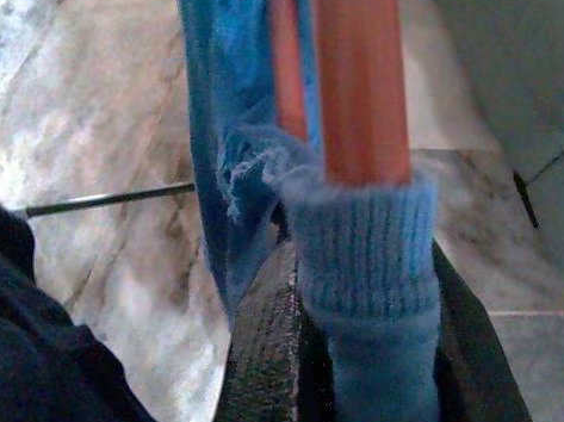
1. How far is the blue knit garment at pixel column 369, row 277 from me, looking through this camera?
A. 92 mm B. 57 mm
B. 57 mm
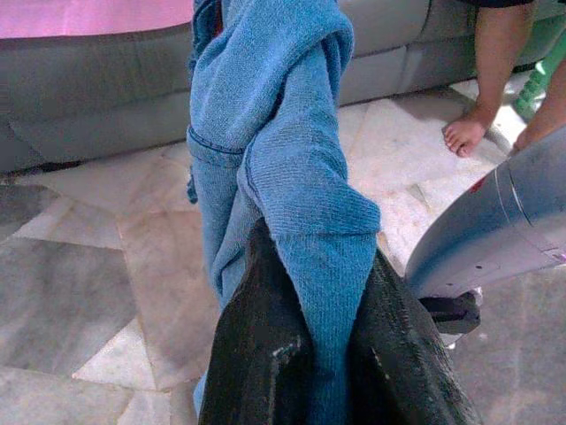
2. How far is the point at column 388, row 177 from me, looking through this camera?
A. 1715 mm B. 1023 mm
B. 1023 mm
